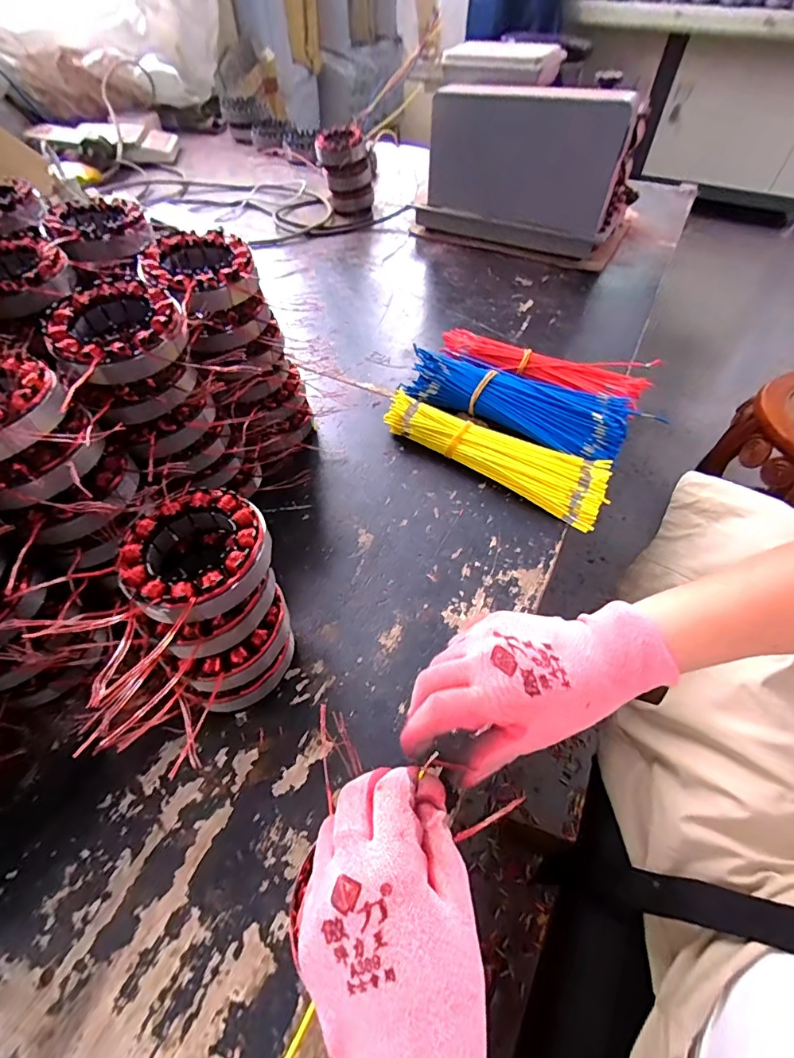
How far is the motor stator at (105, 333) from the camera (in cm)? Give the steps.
Endpoints: (42, 332), (187, 332)
Physical span ≈ 10.3 cm
Span in the image = 187 - 42 = 145 px
Focal length ≈ 460 px
Depth = focal length × physical span / span in the image = 460 × 10.3 / 145 = 32.7 cm
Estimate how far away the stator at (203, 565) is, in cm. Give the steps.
Endpoints: (118, 558), (271, 557)
Physical span ≈ 9.6 cm
Span in the image = √((271 - 118)² + (558 - 557)²) = 153 px
Depth = focal length × physical span / span in the image = 460 × 9.6 / 153 = 28.9 cm
